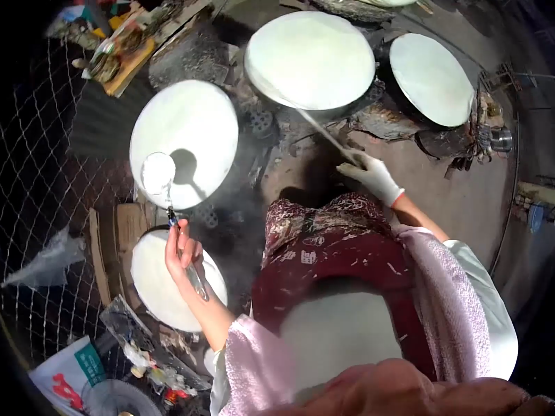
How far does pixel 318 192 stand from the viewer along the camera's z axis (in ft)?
4.231

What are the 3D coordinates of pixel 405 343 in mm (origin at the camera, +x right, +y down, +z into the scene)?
(117, 129, 145)

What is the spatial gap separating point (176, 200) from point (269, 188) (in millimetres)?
817

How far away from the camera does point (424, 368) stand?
0.357 ft

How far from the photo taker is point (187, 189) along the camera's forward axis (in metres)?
0.568

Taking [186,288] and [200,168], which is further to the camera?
[200,168]

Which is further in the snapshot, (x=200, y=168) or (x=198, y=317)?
(x=200, y=168)

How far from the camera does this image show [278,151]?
1291mm

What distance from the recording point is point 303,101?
0.520 meters

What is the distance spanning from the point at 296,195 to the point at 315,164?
23.4 centimetres

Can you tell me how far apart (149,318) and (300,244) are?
2.931 ft

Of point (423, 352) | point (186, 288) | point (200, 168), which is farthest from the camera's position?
point (200, 168)

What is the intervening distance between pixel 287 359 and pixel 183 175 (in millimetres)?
531

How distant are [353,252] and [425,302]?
0.127 meters

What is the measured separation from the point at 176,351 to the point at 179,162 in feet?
3.125

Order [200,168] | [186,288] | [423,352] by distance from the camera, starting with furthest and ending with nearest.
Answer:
[200,168]
[186,288]
[423,352]

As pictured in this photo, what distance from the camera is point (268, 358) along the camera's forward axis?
0.175 meters

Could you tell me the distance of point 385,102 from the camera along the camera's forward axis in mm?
675

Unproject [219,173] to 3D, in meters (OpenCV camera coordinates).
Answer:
(-0.158, -0.094, 0.563)

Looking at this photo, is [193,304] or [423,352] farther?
[193,304]

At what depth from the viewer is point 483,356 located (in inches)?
3.33

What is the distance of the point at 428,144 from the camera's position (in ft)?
3.402

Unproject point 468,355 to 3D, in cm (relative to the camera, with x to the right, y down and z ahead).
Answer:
(14.8, 12.0, 8.6)
